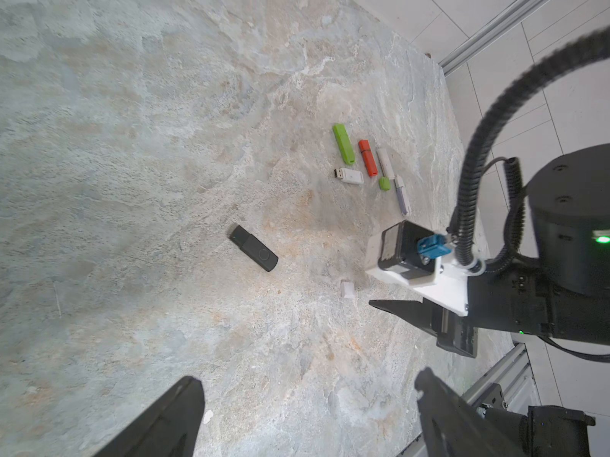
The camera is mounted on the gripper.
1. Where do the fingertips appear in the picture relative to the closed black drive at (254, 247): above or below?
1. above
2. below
2. below
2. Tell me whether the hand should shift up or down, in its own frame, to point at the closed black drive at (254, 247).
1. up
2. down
2. down
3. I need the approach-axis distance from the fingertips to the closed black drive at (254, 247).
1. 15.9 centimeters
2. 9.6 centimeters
1. 15.9 centimeters
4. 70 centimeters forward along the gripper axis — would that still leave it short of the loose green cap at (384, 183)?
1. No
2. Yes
1. No
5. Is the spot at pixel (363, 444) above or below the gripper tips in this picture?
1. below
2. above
1. below
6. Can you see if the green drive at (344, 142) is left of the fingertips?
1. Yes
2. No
2. No
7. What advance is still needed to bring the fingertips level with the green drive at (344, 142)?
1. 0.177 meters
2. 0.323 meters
2. 0.323 meters
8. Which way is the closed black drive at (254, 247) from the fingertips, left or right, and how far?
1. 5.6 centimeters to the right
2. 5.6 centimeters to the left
2. 5.6 centimeters to the left
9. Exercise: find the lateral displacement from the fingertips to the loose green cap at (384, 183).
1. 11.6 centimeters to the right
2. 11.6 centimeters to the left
1. 11.6 centimeters to the right
